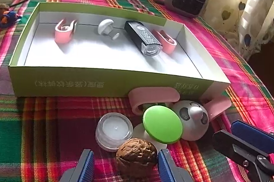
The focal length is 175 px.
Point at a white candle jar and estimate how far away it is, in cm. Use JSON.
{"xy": [114, 131], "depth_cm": 12.8}
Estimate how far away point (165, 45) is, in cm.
24.2
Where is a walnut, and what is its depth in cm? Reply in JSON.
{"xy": [137, 157], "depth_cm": 10.8}
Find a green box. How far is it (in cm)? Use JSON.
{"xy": [112, 84], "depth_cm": 14.9}
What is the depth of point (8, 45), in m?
0.171
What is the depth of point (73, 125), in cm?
13.8
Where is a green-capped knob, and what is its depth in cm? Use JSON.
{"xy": [163, 123], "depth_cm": 12.8}
